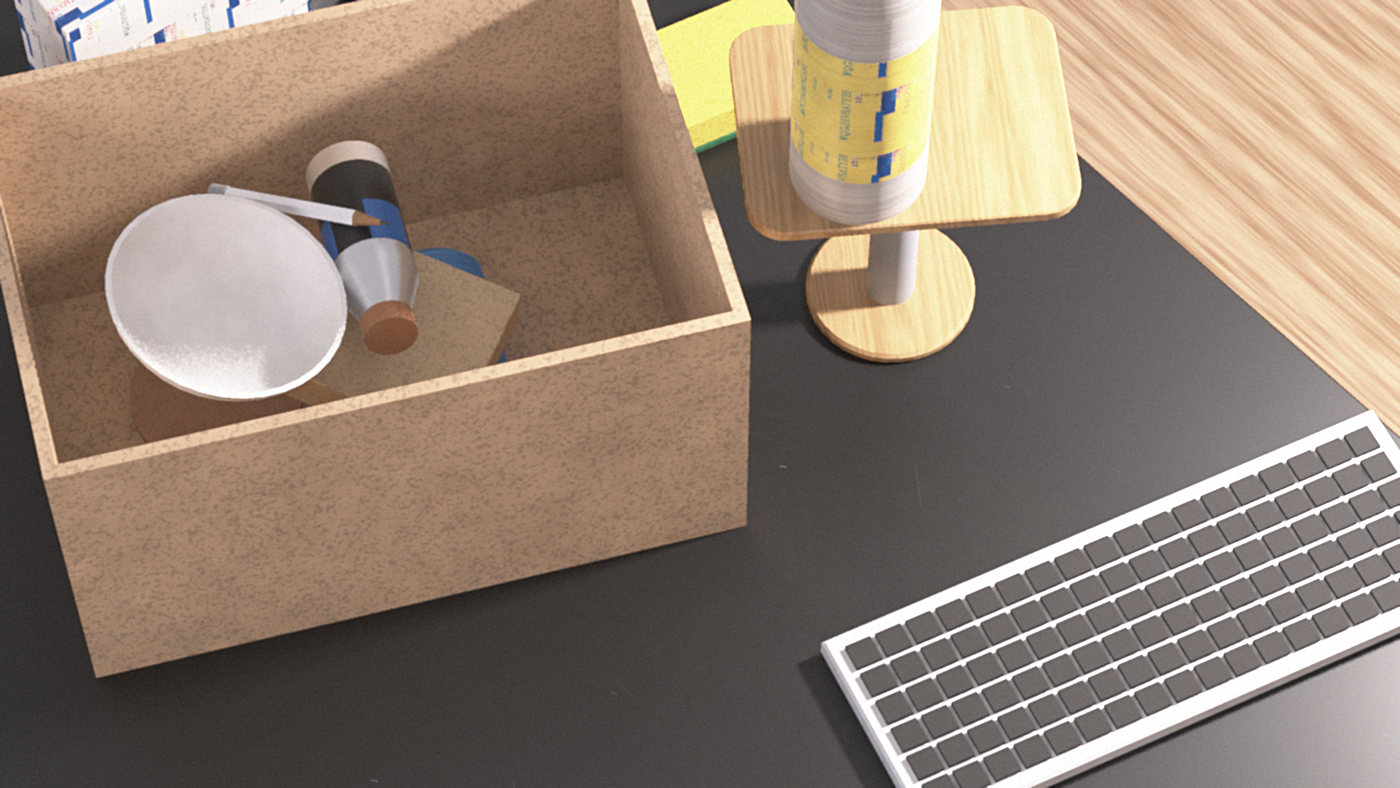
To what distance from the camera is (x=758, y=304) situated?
96.42 inches

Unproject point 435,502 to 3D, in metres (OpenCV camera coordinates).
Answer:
(-0.145, 0.059, 2.255)

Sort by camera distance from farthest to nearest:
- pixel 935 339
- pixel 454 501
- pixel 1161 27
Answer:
pixel 1161 27 → pixel 935 339 → pixel 454 501

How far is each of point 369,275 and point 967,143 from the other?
0.340 meters

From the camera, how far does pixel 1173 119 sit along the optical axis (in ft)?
10.856

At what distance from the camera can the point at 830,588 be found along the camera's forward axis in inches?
92.44

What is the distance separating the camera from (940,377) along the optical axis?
242.2 centimetres

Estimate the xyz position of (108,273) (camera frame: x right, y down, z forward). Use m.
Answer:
(-0.319, -0.065, 2.219)

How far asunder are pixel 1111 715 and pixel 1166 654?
0.166 feet

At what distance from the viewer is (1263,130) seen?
3.303 m

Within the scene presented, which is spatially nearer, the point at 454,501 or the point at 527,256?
the point at 454,501

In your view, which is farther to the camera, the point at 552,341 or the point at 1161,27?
the point at 1161,27

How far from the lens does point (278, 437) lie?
84.87 inches

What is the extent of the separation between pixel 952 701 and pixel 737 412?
203 mm

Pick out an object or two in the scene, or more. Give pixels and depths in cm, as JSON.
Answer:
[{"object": "bowl", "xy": [225, 297], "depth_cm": 227.0}, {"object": "pencil", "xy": [300, 207], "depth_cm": 228.1}]

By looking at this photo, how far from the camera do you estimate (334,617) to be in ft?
7.651

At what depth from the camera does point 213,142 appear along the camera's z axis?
235.4cm

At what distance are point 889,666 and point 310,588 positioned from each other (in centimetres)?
32.7
